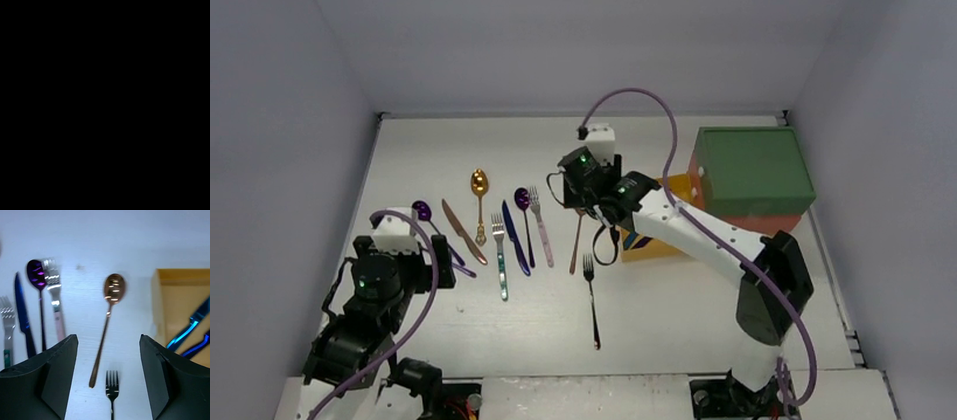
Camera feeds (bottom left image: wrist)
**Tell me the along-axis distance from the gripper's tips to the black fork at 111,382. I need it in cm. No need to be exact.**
3

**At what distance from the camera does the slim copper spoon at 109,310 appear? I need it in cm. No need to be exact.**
32

